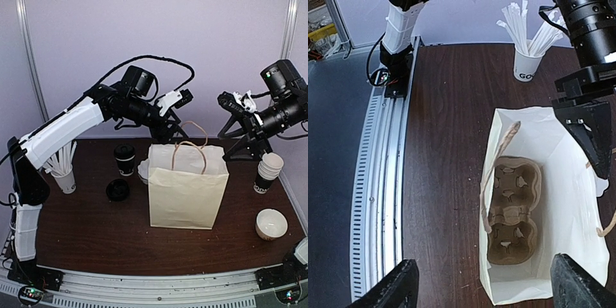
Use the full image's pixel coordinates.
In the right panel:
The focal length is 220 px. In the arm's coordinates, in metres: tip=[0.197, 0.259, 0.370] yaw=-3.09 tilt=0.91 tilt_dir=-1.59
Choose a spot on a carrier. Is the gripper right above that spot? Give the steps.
Carrier: pixel (512, 212)
Going straight down, the gripper lands at: (471, 262)
Gap right in the image: about 0.075 m
Gap up in the image: about 0.091 m
Image right, in the arm's axes = (cos(yaw), sin(yaw)) = (cos(-3.09), sin(-3.09)) = (-0.999, -0.052)
Image up, in the arm's axes = (-sin(yaw), cos(yaw)) = (0.052, -0.999)
Move = gap right * image right + gap up * image up = 0.075 * (-0.999, -0.052) + 0.091 * (0.052, -0.999) = (-0.070, -0.095) m
New position = tip + move = (0.197, 0.259) + (-0.070, -0.095) = (0.127, 0.164) m
Distance to move = sqrt((-0.070)^2 + (-0.095)^2) = 0.118 m
Lined up (within 0.02 m)? 0.118 >= 0.02, so no
